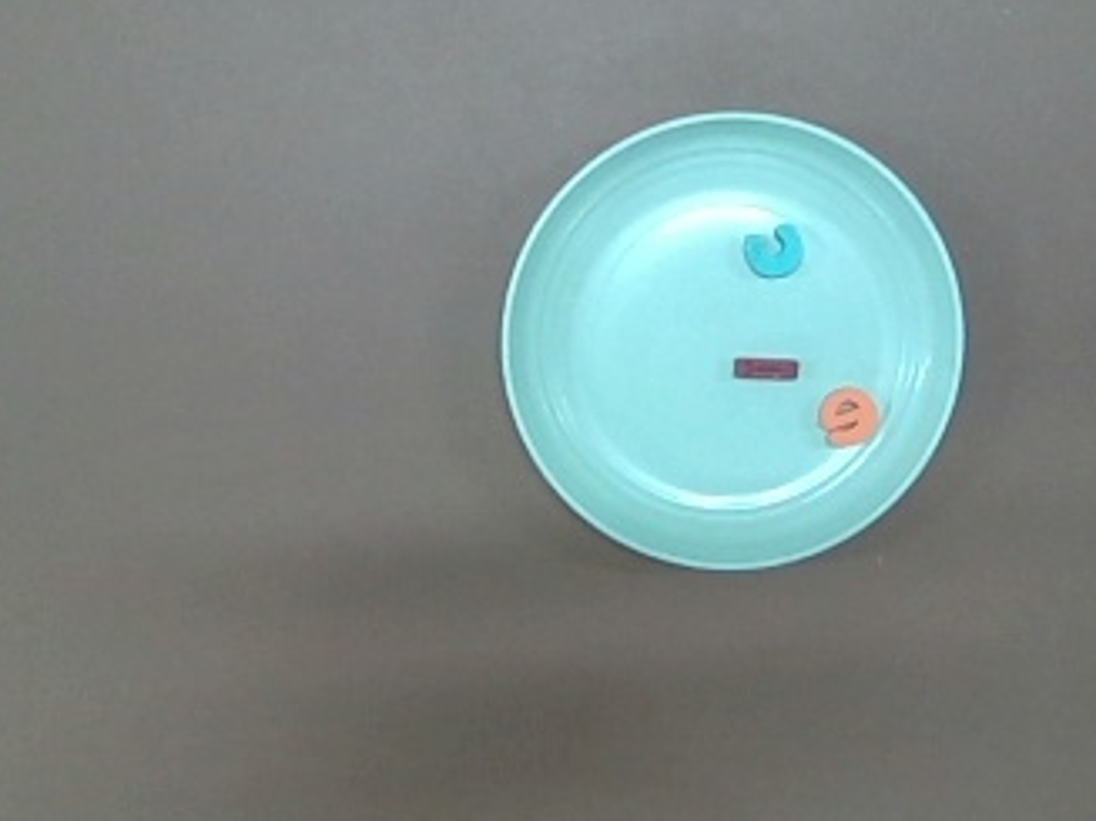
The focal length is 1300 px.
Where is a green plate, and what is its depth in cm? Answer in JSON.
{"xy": [658, 273], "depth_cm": 57.2}
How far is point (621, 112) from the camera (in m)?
0.57
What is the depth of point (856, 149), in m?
0.54
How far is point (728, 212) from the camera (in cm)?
56.7
